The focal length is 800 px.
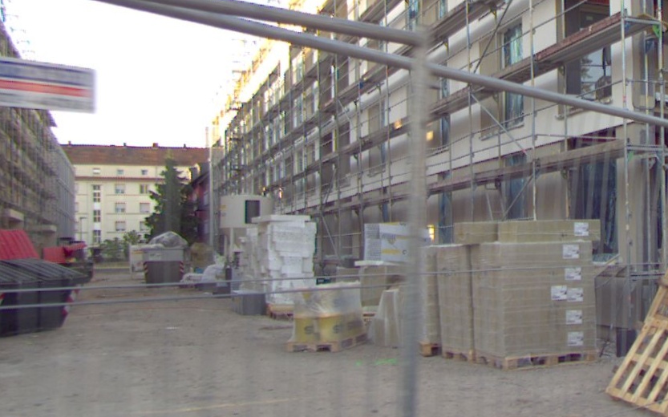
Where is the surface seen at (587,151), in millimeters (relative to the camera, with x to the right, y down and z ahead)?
(4404, -970, 13365)

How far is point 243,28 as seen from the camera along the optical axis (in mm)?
1888

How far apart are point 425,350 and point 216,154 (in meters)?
63.1

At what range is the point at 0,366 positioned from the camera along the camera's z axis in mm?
10750

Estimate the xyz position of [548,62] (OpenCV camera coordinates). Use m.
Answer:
(4.31, -2.83, 15.55)

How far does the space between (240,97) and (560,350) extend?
5629 centimetres

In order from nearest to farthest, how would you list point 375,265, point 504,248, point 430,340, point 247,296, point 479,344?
point 504,248 < point 479,344 < point 430,340 < point 375,265 < point 247,296

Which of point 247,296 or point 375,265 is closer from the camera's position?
point 375,265

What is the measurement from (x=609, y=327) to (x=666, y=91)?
4.53 meters

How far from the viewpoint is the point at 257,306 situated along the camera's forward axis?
17.6 m

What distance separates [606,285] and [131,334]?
859 centimetres

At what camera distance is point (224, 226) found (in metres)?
28.2

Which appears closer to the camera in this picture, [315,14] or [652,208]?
[315,14]

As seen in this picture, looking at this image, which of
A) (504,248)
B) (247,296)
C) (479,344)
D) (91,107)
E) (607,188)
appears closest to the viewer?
(91,107)

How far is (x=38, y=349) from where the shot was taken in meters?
12.5

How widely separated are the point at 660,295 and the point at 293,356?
16.7ft

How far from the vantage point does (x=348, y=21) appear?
1.88 m

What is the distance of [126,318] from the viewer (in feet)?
58.0

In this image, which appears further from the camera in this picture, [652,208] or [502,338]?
[652,208]

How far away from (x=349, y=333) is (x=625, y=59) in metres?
5.96

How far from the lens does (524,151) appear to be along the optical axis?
58.6 feet

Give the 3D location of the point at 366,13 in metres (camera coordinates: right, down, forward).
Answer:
(0.08, -0.43, 1.84)

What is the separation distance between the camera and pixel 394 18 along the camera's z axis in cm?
180
